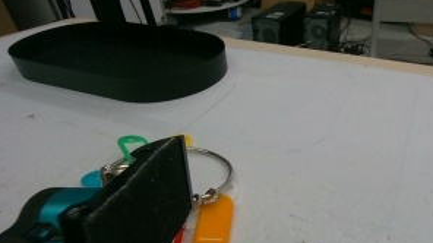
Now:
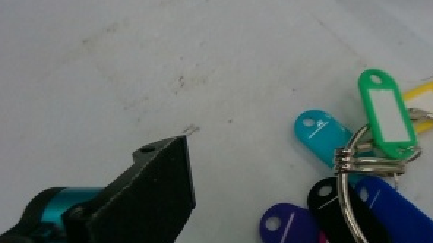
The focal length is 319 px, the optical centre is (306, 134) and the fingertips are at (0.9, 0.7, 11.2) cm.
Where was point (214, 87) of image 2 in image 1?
[14, 186]
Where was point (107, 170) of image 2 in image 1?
out of view
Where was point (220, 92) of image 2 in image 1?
[19, 187]
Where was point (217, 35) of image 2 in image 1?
[16, 160]
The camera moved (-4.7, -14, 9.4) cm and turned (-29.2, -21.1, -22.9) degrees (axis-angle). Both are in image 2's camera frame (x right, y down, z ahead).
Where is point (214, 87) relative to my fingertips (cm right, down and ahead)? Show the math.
Match in image 1: (14, 186)
Lens distortion: small
With the camera's turn undone = (14, 186) rotated by (29.2, 21.1, 22.9) degrees = (192, -60)
Parallax in y = -60 - 87 = -147 px
Pixels from centre = -60 - 134 = -194 px
Depth = (focal length * move down - pixels from centre * move ahead) / parallax = (319 * (-14) - (-194) * 9.4) / (-147) = (-4466 - (-1823.6)) / (-147) = -2642.4 / (-147) = 18.0 cm
Right of the camera = (x - centre x) * depth / focal length = (214 - 306) * 18.0 / 319 = -5.2 cm
Down from the camera = (y - centre y) * depth / focal length = (87 - 134) * 18.0 / 319 = -2.7 cm
From the fingertips = (right, down, depth) - fingertips = (-5.2, -2.7, 18.0) - (0.9, 0.7, 11.2) = (-6.1, -3.4, 6.8) cm
Is that point where the fingertips would close? no
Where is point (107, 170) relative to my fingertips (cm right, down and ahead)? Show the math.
Match in image 1: out of view, so can't triangulate
Depth by eye ~ 15.9 cm
Right of the camera = (x - centre x) * depth / focal length = (107 - 306) * 15.9 / 319 = -9.9 cm
Down from the camera = (y - centre y) * depth / focal length = (170 - 134) * 15.9 / 319 = 1.8 cm
From the fingertips = (right, down, depth) - fingertips = (-9.9, 1.8, 15.9) - (0.9, 0.7, 11.2) = (-10.8, 1.1, 4.7) cm
Is that point where the fingertips would close? no
